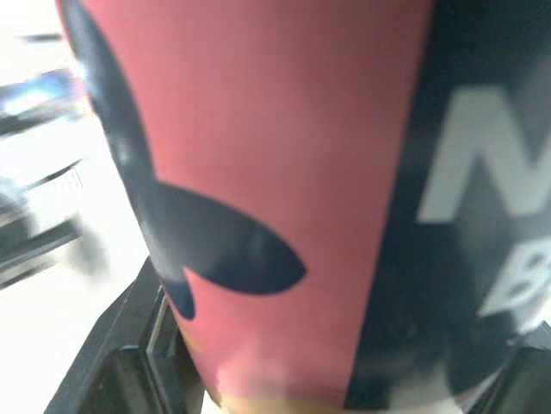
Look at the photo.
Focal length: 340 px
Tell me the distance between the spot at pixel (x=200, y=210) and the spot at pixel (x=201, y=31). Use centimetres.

Approximately 2.4 cm

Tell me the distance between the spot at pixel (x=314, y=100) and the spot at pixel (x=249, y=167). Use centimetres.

Approximately 1.2 cm

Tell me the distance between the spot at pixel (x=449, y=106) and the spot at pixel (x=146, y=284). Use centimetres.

Approximately 6.1 cm

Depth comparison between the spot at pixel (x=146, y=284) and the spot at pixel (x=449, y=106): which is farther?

The spot at pixel (x=146, y=284)

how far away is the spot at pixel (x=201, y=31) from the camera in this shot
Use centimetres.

Approximately 3.7 cm

